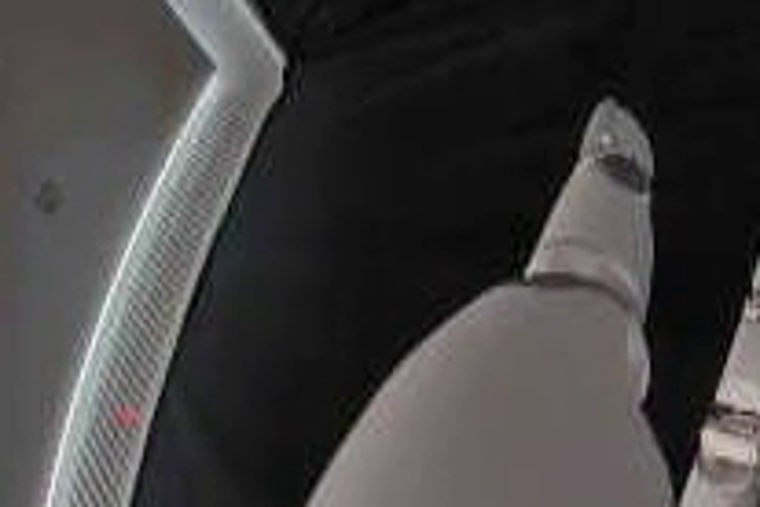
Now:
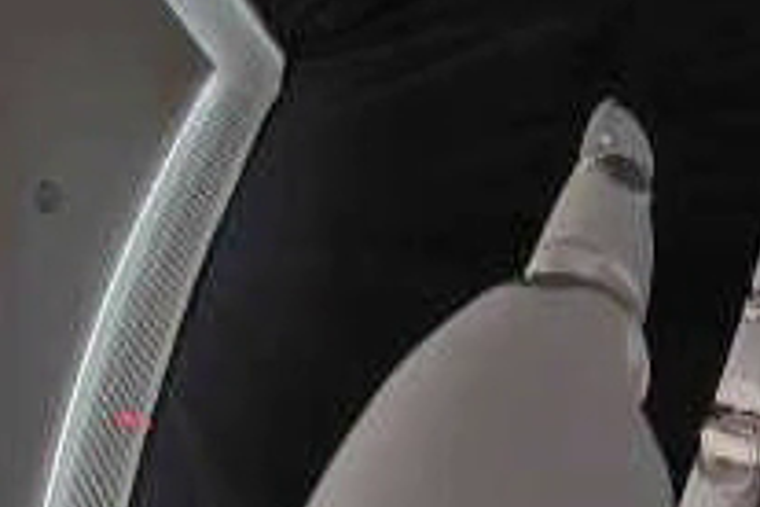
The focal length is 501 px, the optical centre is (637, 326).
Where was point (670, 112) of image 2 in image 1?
[669, 111]
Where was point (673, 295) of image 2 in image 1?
[673, 297]
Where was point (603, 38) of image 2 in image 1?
[604, 38]
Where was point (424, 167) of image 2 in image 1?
[424, 167]
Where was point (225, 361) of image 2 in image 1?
[226, 362]
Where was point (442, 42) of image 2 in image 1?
[442, 42]
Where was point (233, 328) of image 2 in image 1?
[233, 329]
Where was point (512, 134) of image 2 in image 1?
[512, 134]
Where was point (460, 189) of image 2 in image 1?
[461, 189]
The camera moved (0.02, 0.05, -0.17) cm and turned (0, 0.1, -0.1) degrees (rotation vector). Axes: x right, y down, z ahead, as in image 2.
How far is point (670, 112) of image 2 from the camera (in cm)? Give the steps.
In image 1: (669, 111)
Lens distortion: too large to triangulate
Depth: about 90.7 cm
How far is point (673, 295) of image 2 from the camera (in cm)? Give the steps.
In image 1: (673, 297)
Lens distortion: small
With the camera's turn undone = (673, 297) rotated by (0, -0.1, 0.1) degrees = (672, 297)
Shift in y = 297 - 295 = 2 px, too small to triangulate
Depth: about 79.7 cm
